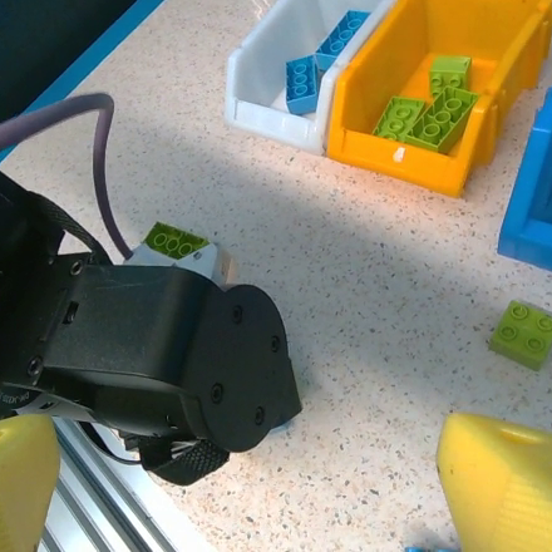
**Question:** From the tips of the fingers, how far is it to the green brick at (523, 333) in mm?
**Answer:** 282 mm

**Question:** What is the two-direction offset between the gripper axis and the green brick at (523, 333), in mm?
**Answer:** right: 179 mm, down: 109 mm

